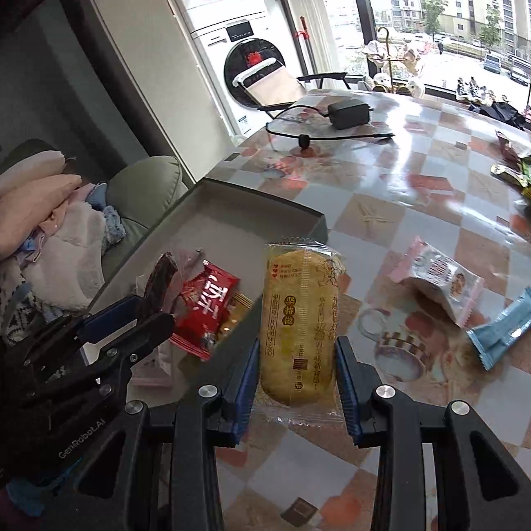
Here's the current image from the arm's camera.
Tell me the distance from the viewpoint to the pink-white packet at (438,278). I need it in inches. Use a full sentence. The distance between the lens and the pink-white packet at (438,278) is 7 in.
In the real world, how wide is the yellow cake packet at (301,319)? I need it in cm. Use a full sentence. The physical width of the yellow cake packet at (301,319) comes out to 4 cm.
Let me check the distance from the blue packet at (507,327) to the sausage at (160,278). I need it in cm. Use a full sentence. The distance separating the blue packet at (507,327) and the sausage at (160,278) is roughly 28 cm.
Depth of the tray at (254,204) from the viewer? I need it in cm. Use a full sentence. The estimated depth of the tray at (254,204) from the camera is 29 cm.
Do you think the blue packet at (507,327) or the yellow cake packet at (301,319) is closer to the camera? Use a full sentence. Of the two, the blue packet at (507,327) and the yellow cake packet at (301,319), the one nearest the camera is the yellow cake packet.
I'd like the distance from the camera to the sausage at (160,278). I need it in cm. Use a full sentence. From the lens, the sausage at (160,278) is about 17 cm away.
